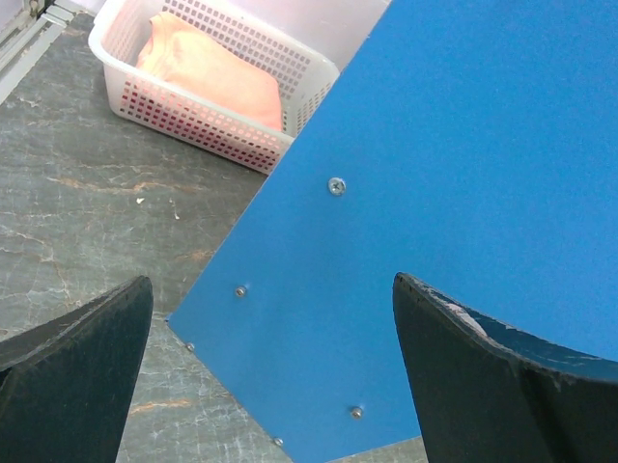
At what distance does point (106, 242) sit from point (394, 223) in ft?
1.10

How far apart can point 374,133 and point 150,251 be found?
33.1 cm

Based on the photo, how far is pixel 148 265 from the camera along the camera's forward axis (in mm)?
446

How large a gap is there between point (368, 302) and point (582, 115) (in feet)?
0.49

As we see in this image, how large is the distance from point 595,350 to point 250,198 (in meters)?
0.45

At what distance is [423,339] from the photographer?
4.74 inches

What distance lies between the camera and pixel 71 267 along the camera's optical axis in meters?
0.40

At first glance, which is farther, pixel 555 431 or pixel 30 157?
pixel 30 157

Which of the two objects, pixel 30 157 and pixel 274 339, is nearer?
pixel 274 339

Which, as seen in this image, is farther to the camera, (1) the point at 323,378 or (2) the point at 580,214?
(1) the point at 323,378

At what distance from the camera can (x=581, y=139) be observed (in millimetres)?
170

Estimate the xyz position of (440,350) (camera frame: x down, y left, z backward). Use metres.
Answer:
(0.030, -0.033, -0.108)

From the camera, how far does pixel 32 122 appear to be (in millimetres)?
467

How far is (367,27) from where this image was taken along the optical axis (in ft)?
2.24

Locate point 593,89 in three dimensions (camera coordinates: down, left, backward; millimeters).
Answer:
(-53, -104, -161)

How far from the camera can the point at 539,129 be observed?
176mm

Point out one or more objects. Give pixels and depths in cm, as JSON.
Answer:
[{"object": "white slatted basket", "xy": [217, 125], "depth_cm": 53.7}]

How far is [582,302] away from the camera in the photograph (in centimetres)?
19.8
